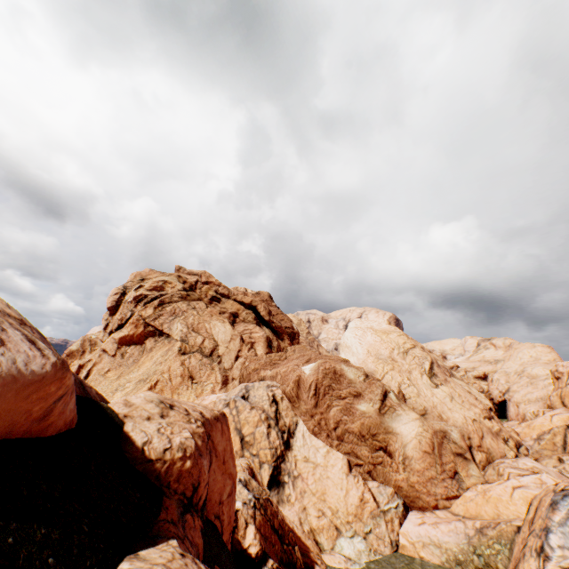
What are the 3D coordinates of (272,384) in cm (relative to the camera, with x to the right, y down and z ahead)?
(-126, 1051, 2991)

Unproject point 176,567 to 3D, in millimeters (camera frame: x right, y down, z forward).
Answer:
(-1442, 3779, 3797)

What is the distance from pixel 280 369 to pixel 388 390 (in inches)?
448

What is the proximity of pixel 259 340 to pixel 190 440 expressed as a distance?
3686 centimetres

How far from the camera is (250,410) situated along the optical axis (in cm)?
2694

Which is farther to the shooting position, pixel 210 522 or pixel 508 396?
pixel 508 396

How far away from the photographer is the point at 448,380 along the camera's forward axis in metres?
34.4

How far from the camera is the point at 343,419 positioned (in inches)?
1053

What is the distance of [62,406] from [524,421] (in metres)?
66.5

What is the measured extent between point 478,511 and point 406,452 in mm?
5832

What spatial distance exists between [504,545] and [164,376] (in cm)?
3173

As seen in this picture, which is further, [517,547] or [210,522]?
[517,547]

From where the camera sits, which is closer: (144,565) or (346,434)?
(144,565)

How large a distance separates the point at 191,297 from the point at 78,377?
122ft

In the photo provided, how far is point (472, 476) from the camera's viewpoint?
81.9ft

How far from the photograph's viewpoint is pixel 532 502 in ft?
55.5

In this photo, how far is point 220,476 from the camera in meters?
8.95

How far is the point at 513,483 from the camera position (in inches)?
853

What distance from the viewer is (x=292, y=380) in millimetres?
29688

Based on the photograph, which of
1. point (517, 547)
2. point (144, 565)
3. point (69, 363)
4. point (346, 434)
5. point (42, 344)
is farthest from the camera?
point (69, 363)

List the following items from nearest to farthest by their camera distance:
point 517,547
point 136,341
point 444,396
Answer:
point 517,547
point 444,396
point 136,341

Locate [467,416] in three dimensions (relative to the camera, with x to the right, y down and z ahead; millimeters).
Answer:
(19145, 13835, 29812)

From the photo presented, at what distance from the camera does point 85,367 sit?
34.9 m
